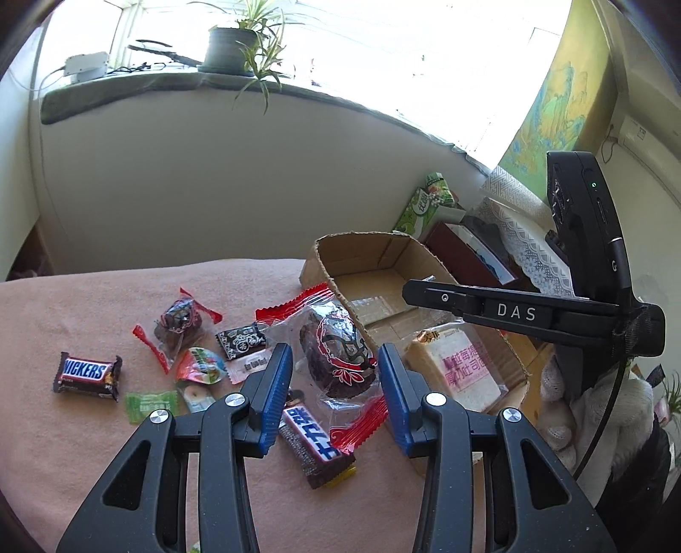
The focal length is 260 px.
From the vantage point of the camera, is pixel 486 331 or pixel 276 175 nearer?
pixel 486 331

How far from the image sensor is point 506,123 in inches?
57.18

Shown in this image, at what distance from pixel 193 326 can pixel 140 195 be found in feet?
1.654

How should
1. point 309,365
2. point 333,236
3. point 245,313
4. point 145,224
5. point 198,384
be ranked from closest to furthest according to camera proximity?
point 309,365 < point 198,384 < point 245,313 < point 333,236 < point 145,224

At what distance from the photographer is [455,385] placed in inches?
8.79

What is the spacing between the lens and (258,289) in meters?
0.276

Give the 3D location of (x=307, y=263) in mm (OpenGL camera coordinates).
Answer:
(-29, 20, -272)

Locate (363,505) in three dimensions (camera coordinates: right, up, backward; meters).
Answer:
(0.022, -0.177, -0.152)

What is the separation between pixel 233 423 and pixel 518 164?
1344 mm

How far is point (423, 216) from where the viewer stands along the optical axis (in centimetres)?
84.0

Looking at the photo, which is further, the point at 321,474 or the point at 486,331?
the point at 486,331

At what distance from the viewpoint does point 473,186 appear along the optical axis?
949 mm

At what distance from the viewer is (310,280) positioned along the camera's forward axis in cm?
27.1

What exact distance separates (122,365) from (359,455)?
0.719ft

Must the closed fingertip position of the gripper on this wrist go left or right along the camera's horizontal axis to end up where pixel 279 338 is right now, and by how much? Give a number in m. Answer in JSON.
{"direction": "left", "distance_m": 0.025}

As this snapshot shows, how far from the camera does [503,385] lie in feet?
0.768

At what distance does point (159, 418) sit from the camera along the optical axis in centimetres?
6.2

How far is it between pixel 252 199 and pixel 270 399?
0.647 m

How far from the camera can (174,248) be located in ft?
2.055

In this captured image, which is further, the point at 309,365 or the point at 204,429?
the point at 309,365

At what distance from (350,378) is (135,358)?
0.196 m

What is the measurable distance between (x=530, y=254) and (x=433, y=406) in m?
1.144

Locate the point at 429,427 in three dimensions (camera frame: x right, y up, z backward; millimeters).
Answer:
(29, -45, -69)

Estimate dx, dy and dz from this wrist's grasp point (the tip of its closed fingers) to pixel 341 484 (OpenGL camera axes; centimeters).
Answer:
(0.5, -12.5, -3.2)

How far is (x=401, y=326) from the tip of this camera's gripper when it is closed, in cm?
19.6

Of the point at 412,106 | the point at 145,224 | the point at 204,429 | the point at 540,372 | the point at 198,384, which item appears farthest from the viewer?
the point at 412,106

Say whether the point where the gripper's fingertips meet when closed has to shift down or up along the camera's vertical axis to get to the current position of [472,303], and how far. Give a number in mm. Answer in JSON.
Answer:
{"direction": "up", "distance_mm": 25}
